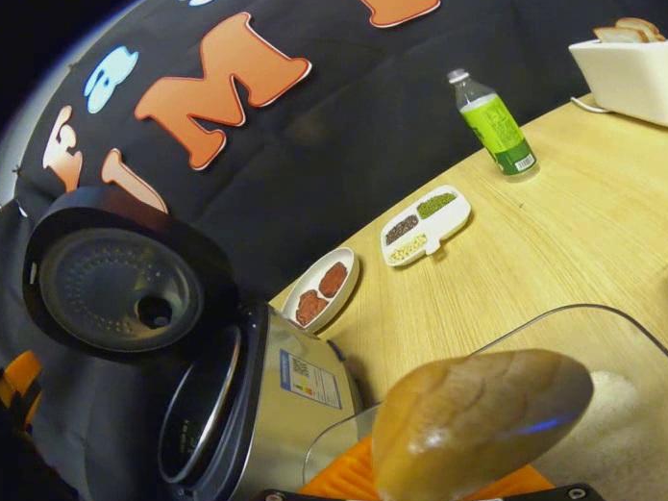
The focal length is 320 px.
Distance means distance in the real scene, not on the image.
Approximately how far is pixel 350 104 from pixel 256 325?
513mm

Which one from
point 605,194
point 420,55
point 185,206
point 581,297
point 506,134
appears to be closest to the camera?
point 581,297

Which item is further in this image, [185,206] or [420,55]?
[185,206]

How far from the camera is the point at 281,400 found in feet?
0.63

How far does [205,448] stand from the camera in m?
0.15

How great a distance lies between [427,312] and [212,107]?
62.6cm

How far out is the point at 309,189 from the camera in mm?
673

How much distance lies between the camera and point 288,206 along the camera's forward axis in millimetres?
698

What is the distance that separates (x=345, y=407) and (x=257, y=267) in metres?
0.61

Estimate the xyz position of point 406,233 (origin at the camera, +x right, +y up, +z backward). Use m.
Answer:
(0.115, 0.032, -0.487)

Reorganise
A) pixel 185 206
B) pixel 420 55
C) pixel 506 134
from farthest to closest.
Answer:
1. pixel 185 206
2. pixel 420 55
3. pixel 506 134

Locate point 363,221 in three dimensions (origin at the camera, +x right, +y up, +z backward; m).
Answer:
(0.067, 0.075, -0.705)

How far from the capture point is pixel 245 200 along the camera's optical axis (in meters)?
0.69

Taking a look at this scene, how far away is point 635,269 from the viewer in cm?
15.9

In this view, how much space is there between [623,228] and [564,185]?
0.13 meters

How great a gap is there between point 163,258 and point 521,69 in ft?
2.32

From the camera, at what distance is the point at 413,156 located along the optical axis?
0.61 meters

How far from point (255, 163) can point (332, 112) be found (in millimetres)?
204

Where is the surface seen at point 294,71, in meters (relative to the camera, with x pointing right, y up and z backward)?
(-0.110, 0.407, -0.521)

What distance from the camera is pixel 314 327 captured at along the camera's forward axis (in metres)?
0.49

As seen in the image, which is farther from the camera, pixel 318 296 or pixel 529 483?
pixel 318 296

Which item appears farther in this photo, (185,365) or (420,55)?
(420,55)

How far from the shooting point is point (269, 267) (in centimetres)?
79.2
